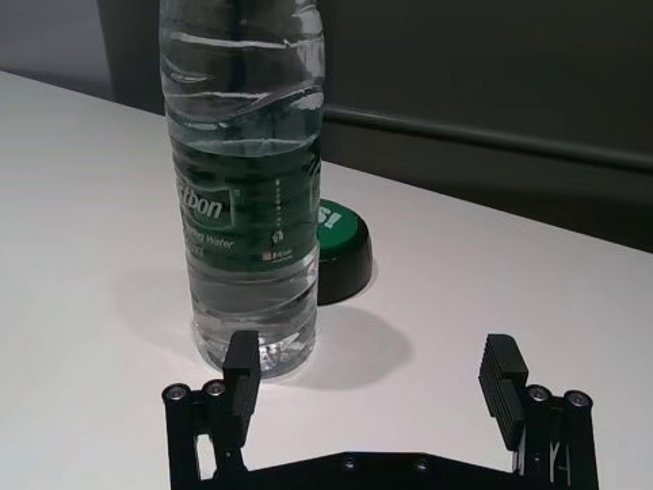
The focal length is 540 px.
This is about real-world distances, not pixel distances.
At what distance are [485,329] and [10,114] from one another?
54.8 centimetres

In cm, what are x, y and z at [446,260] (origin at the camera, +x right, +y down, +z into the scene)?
(8.8, 1.2, 39.1)

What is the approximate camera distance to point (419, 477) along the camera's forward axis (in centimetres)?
10.7

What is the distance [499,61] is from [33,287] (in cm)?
74.3

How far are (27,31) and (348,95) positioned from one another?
1.646 ft

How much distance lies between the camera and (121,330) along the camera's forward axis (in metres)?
0.31

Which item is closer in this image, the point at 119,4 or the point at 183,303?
the point at 183,303

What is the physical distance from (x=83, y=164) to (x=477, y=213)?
356mm

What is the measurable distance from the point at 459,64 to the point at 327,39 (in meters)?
0.23

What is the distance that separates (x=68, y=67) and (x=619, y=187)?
0.85m

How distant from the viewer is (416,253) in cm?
39.6

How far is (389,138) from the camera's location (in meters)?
0.99

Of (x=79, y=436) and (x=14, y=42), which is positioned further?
(x=14, y=42)

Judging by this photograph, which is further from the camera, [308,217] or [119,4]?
[119,4]

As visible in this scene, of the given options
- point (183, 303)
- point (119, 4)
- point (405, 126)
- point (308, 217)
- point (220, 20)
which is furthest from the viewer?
point (405, 126)

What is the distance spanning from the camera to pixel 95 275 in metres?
0.36

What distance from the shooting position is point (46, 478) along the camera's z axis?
0.23m

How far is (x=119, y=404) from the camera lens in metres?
0.27

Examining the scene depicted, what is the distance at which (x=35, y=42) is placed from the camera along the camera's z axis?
67.4 cm

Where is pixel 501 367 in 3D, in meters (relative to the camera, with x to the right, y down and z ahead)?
(0.051, 0.036, 0.153)

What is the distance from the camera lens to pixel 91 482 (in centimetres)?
22.7

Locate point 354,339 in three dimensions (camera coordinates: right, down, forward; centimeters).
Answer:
(1.7, 5.6, 31.5)

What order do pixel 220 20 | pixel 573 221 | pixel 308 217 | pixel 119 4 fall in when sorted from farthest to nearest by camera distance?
pixel 573 221 → pixel 119 4 → pixel 308 217 → pixel 220 20
